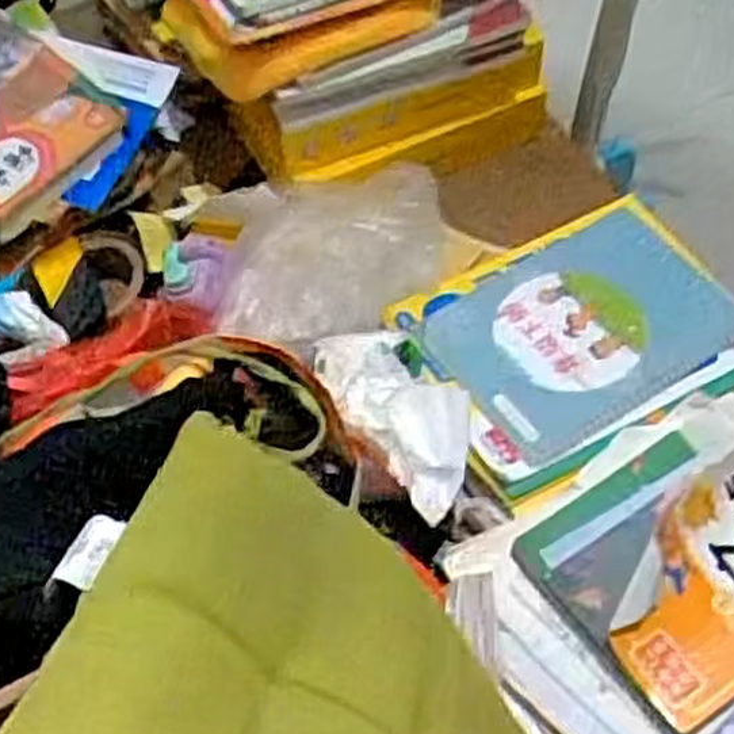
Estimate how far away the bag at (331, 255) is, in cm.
95.5
